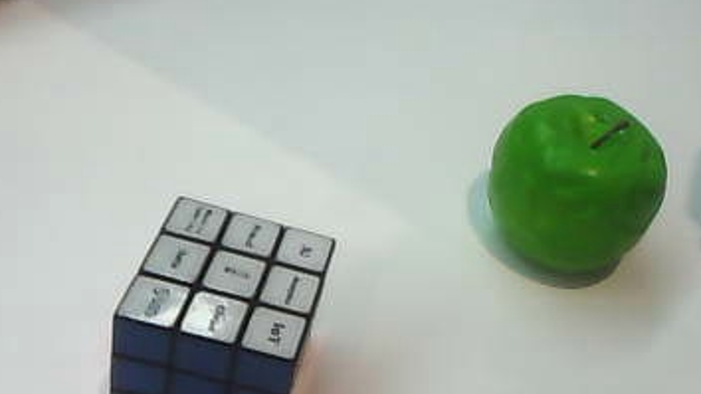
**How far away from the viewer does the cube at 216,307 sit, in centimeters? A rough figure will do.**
28cm

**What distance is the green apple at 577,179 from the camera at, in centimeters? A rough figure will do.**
38cm

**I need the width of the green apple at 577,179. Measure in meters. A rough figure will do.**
0.08m

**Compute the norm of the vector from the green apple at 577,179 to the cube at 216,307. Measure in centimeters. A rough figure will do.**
16cm

